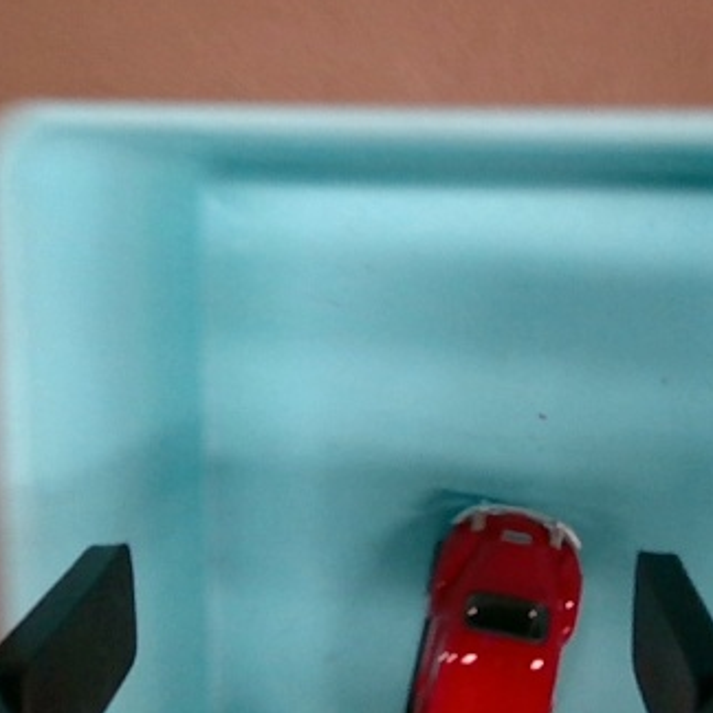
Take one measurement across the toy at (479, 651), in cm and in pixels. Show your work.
Actual size ≈ 3.7 cm
Endpoints: (421, 640), (557, 666)
Size in pixels = sqrt((557 - 421)^2 + (666 - 640)^2) = 138 px
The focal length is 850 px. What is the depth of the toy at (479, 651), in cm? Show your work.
Distance from the camera = focal length * actual size / size in pixels = 850 * 3.7 / 138 = 22.8 cm
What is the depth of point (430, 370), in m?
0.264
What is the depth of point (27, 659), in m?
0.114
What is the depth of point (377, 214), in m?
0.260
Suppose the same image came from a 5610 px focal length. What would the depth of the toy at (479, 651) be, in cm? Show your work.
Distance from the camera = focal length * actual size / size in pixels = 5610 * 3.7 / 138 = 150.4 cm
